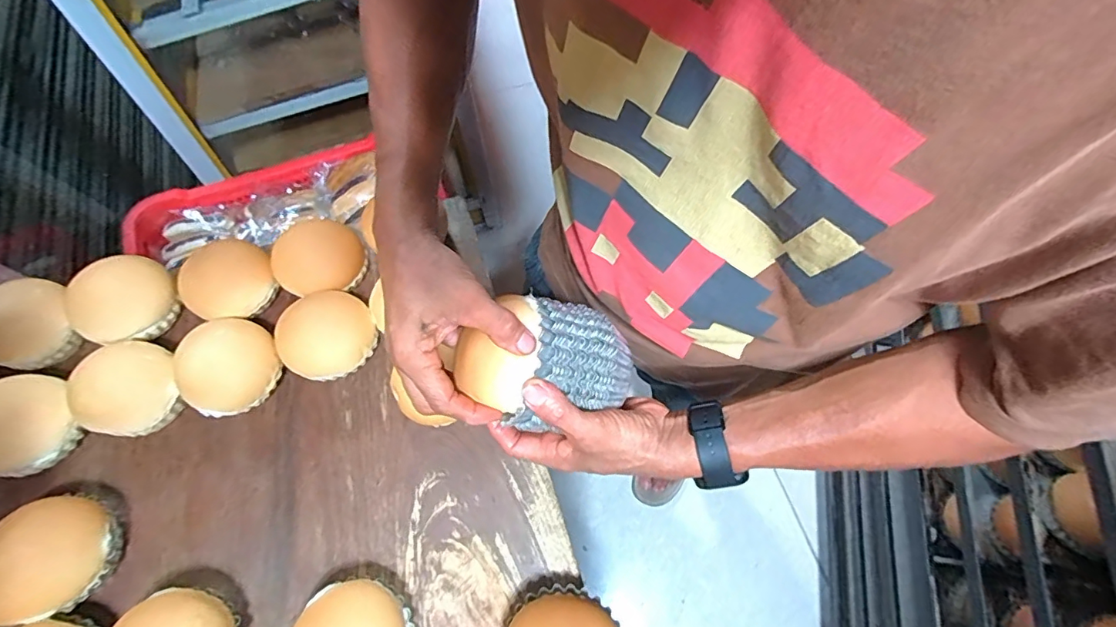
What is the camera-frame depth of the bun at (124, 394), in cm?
48.7
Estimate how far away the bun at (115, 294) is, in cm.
51.7
